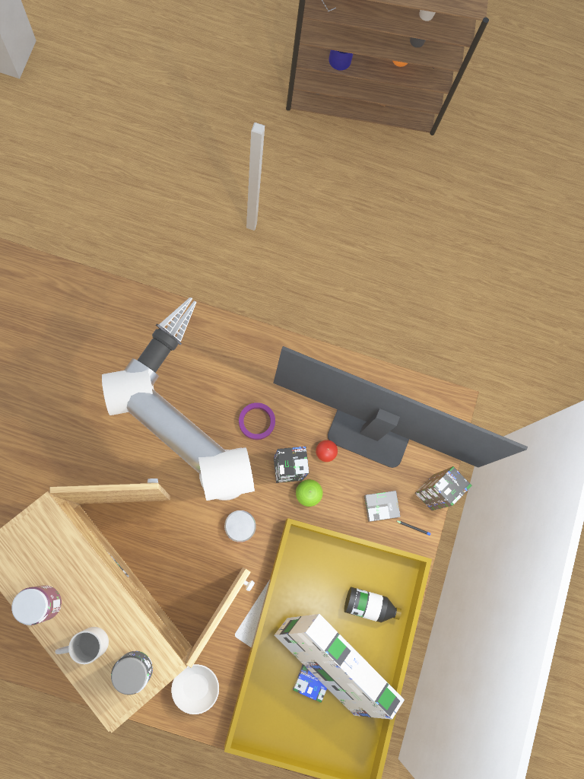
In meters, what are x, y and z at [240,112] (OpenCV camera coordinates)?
(-0.208, -1.122, 3.304)

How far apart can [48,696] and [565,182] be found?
278.6 cm

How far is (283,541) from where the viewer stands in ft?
7.080

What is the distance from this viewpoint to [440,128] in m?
3.356

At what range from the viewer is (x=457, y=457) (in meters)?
2.223

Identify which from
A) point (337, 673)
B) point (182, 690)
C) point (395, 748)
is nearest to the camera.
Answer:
point (337, 673)

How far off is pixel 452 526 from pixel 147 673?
63.33 inches

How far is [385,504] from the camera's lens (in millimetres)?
2244

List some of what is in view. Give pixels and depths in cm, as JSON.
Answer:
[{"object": "monitor", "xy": [385, 415], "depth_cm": 203.7}]

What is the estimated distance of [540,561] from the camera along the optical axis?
212.5cm

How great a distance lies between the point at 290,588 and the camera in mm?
2205

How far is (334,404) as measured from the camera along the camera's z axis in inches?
86.40

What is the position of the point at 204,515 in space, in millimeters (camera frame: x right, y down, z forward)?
(-240, 344, 2230)

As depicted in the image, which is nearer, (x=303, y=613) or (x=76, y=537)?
(x=76, y=537)

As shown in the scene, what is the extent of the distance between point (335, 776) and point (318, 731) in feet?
0.390

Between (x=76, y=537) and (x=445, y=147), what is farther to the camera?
(x=445, y=147)

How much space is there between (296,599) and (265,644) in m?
0.141

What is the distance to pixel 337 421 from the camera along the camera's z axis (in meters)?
2.301
